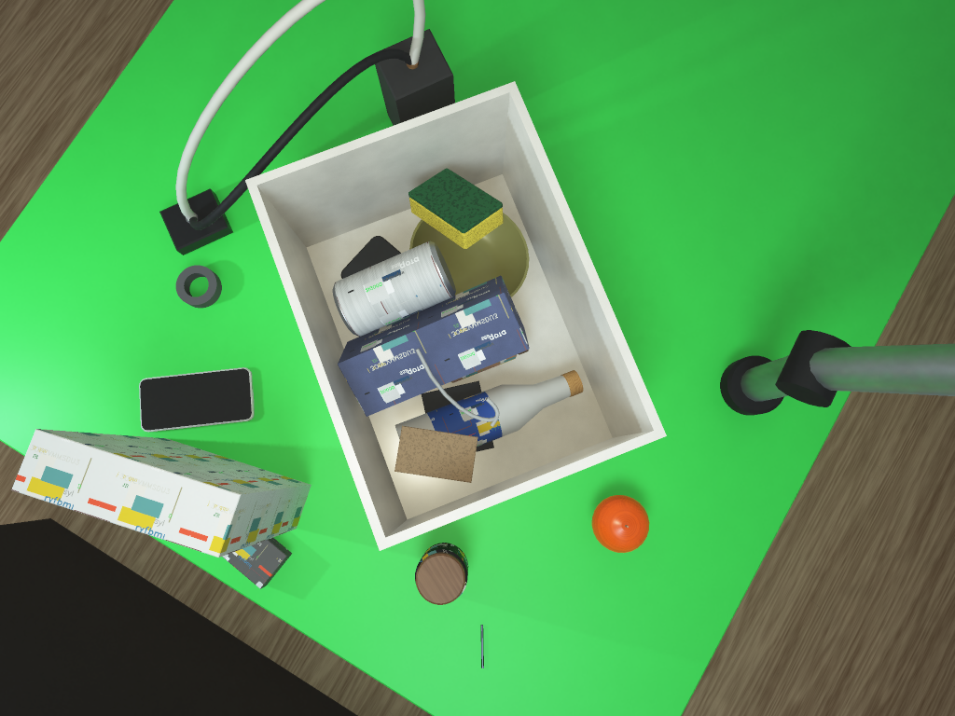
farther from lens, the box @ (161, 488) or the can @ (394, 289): The can.
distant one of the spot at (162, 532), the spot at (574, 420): The spot at (574, 420).
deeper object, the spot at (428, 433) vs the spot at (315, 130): The spot at (315, 130).
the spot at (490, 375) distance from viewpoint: 93 cm.
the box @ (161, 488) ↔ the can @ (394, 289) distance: 30 cm.
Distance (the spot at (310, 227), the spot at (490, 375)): 29 cm.
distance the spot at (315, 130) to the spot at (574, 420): 53 cm.
